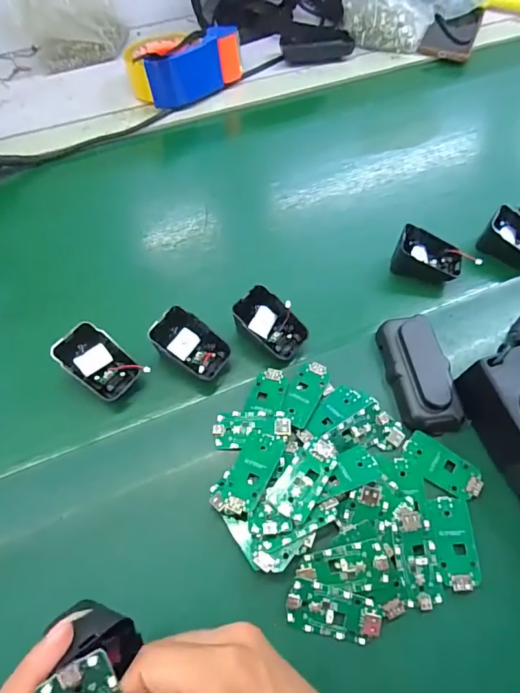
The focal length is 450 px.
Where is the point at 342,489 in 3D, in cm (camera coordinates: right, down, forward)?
(6.2, 10.8, 34.1)

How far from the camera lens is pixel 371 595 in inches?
12.46

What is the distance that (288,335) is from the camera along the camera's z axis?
0.426 meters

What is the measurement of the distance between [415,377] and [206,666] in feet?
0.874

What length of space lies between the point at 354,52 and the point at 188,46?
276mm

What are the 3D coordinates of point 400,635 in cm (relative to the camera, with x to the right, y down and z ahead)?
(9.7, 20.0, 31.1)

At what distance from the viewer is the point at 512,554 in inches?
13.41

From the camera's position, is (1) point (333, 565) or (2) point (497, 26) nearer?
(1) point (333, 565)

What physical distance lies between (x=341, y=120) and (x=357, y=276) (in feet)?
1.156

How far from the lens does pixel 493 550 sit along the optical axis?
1.112ft

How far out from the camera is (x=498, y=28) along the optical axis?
0.761 metres

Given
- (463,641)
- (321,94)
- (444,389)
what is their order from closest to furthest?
(463,641) → (444,389) → (321,94)

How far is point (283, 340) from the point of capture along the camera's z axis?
425mm

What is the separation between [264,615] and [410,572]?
109 millimetres

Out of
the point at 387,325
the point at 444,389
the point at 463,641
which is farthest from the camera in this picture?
the point at 387,325

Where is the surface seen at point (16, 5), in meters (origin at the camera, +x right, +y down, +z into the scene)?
(-0.327, -0.459, 0.606)

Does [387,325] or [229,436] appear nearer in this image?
[229,436]

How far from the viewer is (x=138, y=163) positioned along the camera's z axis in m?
0.649

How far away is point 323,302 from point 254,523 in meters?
0.307

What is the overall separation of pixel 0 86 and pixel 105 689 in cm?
77.8

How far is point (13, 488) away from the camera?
0.363 meters

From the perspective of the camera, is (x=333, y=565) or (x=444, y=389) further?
(x=444, y=389)

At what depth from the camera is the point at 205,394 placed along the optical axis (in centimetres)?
42.3
